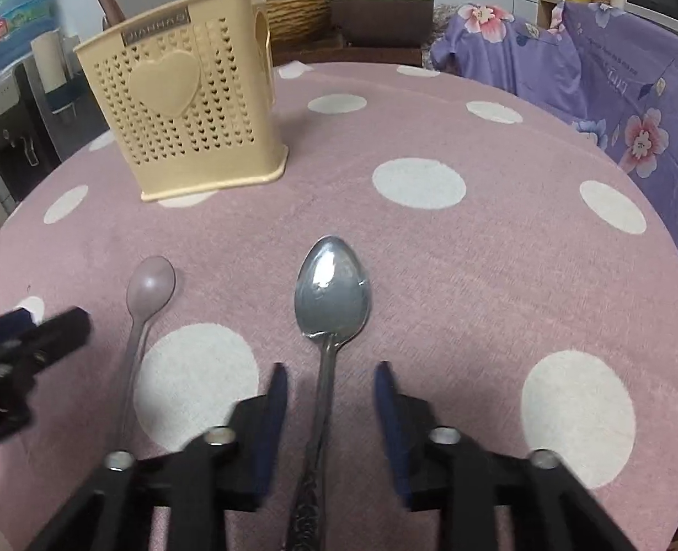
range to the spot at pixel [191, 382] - 14.6 cm
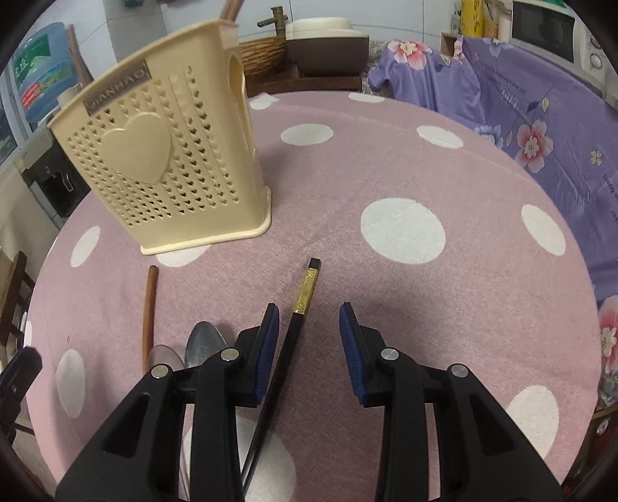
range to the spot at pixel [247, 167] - 14.4 cm
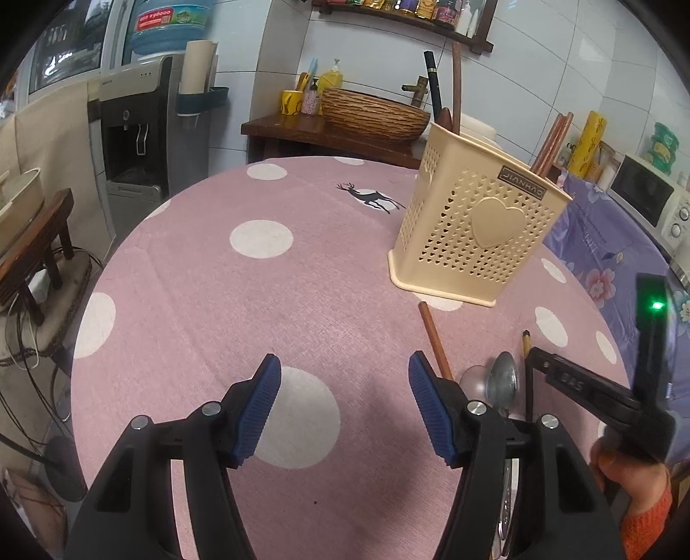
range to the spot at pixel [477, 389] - 17.7 cm
